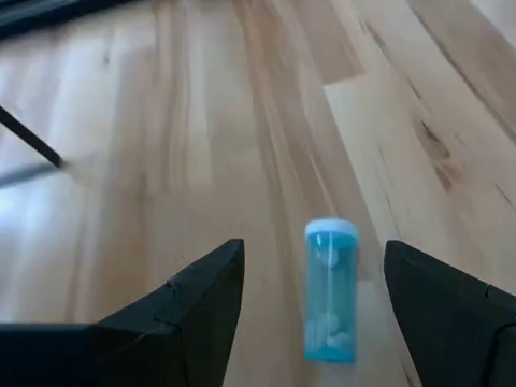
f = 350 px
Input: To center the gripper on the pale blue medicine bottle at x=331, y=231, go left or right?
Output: From what I can see, right.
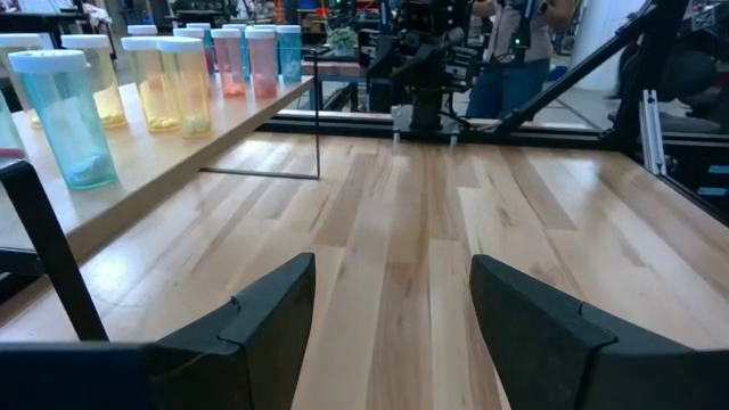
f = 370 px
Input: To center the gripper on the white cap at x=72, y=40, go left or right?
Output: From what I can see, left.
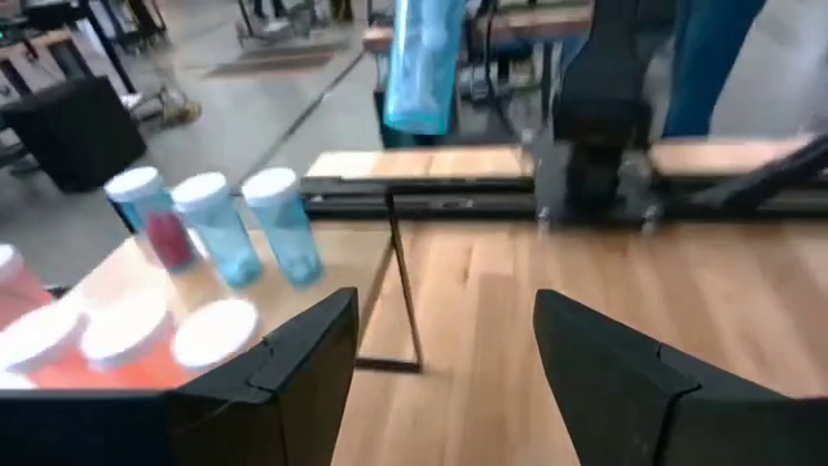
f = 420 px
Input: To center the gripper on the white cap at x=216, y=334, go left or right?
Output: From what I can see, left.
